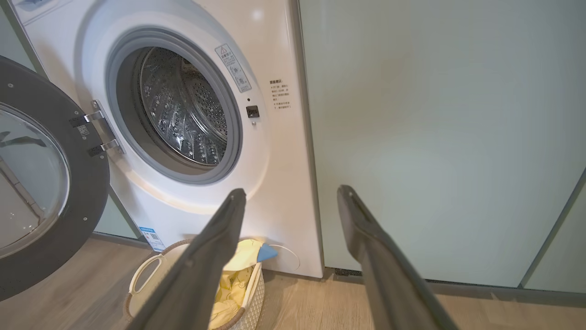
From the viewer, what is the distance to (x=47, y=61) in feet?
1.50

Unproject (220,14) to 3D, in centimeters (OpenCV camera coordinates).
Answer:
(-10.6, -22.2, 32.4)

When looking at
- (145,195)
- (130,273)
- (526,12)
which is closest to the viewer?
(526,12)

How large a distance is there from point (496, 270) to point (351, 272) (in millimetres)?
304

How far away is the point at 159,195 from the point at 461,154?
68.0cm

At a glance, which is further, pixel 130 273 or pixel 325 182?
pixel 130 273

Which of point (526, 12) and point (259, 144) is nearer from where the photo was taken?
point (526, 12)

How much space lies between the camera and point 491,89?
290 mm

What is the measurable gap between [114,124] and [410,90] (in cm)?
62.6

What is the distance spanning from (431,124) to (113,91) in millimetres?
620

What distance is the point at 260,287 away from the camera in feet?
1.73

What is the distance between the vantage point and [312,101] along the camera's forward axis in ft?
1.17

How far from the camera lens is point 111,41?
41.2 cm

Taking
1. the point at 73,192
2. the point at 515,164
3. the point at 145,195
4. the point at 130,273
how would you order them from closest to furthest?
1. the point at 515,164
2. the point at 73,192
3. the point at 145,195
4. the point at 130,273

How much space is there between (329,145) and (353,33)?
171 millimetres

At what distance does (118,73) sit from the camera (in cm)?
44.9

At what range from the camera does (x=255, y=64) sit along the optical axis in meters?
0.35

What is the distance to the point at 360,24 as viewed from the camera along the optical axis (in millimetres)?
290

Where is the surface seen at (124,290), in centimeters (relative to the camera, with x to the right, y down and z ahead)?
(-53.3, 39.8, 68.7)

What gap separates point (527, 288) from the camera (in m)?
0.44

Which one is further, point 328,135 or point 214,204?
point 214,204

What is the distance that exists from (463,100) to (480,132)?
59 millimetres

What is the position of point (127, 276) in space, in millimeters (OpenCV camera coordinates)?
(-562, 380, 739)
